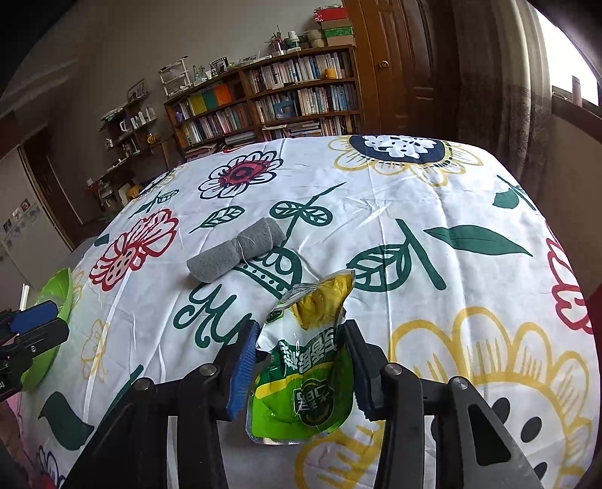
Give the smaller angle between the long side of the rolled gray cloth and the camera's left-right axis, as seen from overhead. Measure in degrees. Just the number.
27
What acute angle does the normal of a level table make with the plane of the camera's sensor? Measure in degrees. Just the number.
42
